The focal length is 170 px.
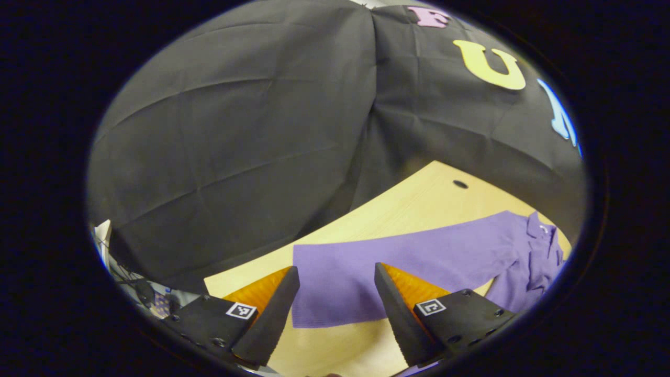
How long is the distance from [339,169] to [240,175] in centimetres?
56.9

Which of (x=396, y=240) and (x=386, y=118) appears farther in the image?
(x=386, y=118)

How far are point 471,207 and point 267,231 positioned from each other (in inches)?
35.36

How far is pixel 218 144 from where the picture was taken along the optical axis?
1.692 ft

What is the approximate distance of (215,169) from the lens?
54.4cm

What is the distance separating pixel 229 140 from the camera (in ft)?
1.77

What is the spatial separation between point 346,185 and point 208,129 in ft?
2.86

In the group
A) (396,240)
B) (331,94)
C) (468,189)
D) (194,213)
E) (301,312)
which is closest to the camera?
(301,312)

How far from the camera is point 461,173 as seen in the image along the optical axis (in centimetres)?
55.6

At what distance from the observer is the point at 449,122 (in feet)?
1.89

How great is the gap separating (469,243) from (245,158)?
79.3cm

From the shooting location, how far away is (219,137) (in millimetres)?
506

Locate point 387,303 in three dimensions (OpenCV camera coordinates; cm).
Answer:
(3.9, 9.5, 9.5)

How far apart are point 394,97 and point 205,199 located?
111.4 cm

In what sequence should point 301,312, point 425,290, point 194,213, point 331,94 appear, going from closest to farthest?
1. point 425,290
2. point 301,312
3. point 194,213
4. point 331,94

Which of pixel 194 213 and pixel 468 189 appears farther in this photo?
pixel 194 213

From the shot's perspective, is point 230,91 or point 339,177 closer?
point 230,91

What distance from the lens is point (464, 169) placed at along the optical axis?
59.2 centimetres

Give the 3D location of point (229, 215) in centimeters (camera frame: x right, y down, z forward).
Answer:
(-48.0, 12.1, 64.9)

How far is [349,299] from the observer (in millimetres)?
174

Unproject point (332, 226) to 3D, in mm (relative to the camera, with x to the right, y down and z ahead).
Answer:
(-5, 71, 300)

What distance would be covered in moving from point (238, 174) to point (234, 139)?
169 mm

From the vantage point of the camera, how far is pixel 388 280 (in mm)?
113
